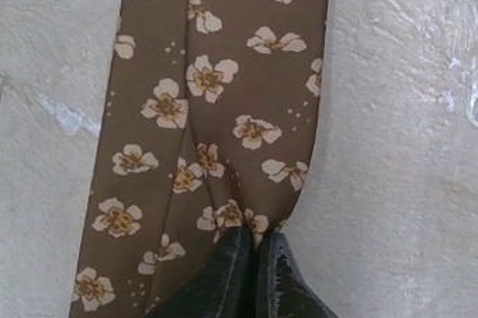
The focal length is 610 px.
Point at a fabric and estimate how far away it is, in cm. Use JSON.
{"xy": [220, 42], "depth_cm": 15.5}
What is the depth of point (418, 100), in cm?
16.3
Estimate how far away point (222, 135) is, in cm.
15.7
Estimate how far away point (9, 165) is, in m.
0.15
